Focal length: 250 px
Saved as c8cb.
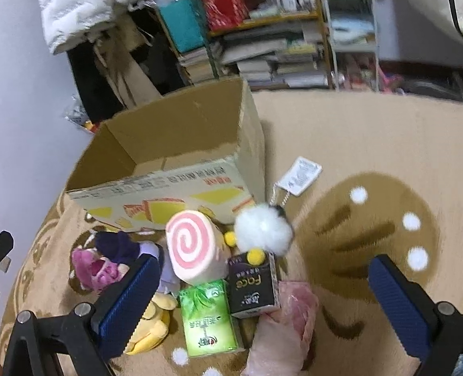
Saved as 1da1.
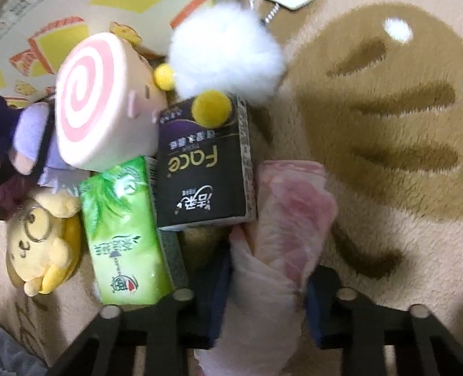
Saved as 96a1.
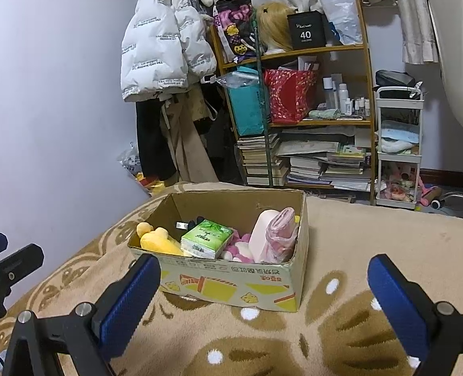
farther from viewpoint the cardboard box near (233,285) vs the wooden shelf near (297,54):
the wooden shelf
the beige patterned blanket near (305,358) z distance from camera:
23.9 cm
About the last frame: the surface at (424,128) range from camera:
94.7 cm
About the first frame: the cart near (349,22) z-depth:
72.4 cm
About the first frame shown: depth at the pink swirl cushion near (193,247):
24.0 cm
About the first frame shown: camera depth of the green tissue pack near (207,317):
21.4 cm
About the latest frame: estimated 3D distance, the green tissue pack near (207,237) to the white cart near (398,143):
89.0 cm
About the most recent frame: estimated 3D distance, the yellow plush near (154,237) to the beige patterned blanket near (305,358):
26.0 cm
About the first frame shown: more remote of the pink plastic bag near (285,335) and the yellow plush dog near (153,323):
the yellow plush dog
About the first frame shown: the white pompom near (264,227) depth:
23.8 cm
